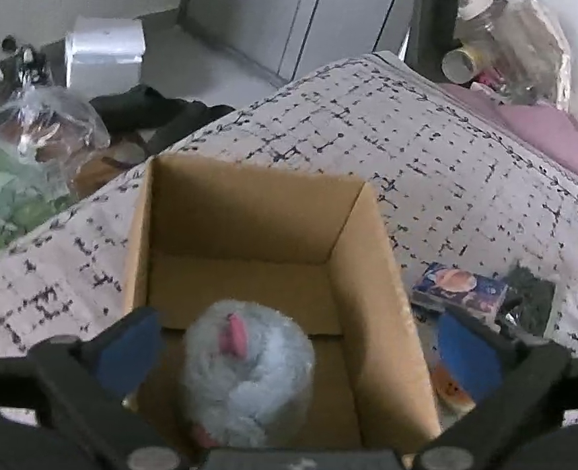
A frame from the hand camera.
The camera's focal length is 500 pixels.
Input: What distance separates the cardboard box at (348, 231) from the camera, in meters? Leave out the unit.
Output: 0.373
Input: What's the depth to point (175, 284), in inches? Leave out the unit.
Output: 14.3
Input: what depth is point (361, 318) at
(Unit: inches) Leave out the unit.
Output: 13.3
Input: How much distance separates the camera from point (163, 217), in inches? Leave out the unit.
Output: 13.9
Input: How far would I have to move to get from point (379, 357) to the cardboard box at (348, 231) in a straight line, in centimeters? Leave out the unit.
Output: 10.4
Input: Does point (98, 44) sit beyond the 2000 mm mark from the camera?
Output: No
